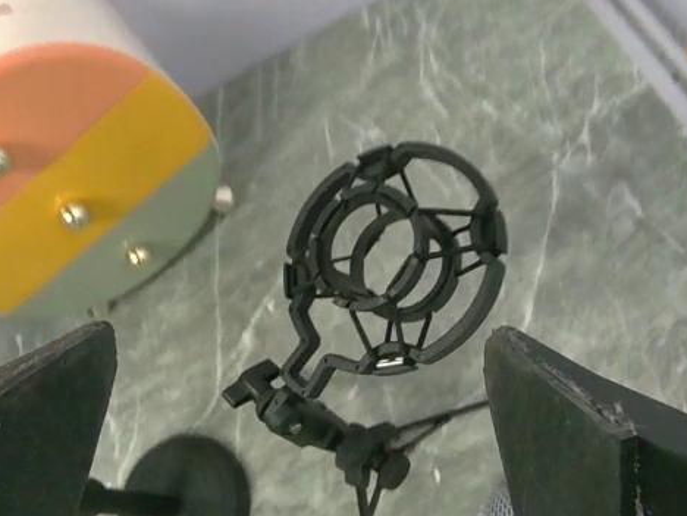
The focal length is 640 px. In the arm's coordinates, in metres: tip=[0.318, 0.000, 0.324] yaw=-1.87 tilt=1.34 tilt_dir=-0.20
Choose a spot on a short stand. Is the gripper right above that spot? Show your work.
Short stand: at (181, 507)
Where the gripper would land: (507, 483)
Offset right in the image ≈ -0.233 m
Offset up in the image ≈ -0.010 m
Image right, in the arm's axes = (cos(yaw), sin(yaw)) = (cos(-1.87), sin(-1.87)) = (-0.295, -0.956)
Image up, in the arm's axes = (-sin(yaw), cos(yaw)) = (0.956, -0.295)
Move = offset right × image right + offset up × image up = -0.233 × (-0.295, -0.956) + (-0.010) × (0.956, -0.295) = (0.059, 0.226) m
Target = tip + move = (0.318, 0.000) + (0.059, 0.226) = (0.377, 0.226) m
Length of the move = √(0.059² + 0.226²) = 0.234 m
Lined up (within 0.02 m)? 0.234 ≥ 0.02, so no
